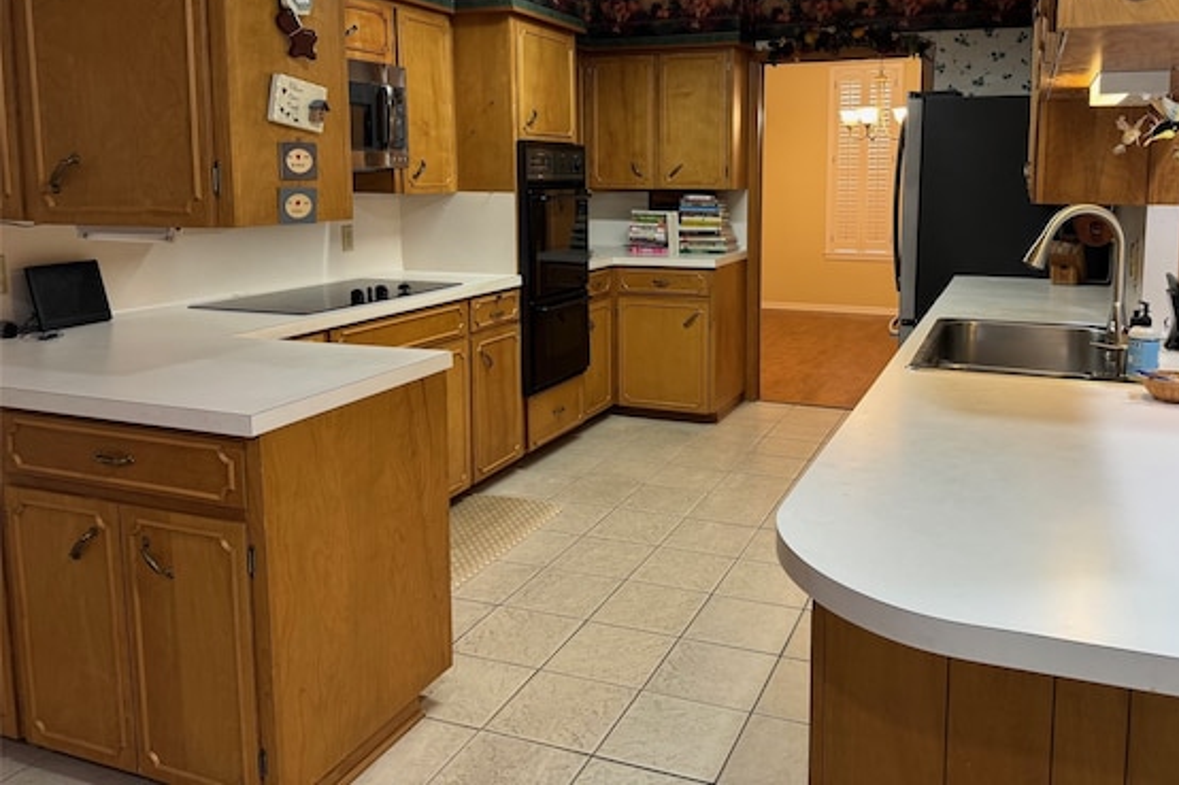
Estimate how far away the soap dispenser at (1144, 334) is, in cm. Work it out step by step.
Opposite edges: (1146, 300), (1141, 377)
True span ≈ 16.8 cm
Apparent span = √((1146 − 1141)² + (377 − 300)²) = 77 px
Focal length ≈ 900 px
Depth = focal length × true span ÷ apparent span = 900 × 16.8 ÷ 77 = 196.4 cm
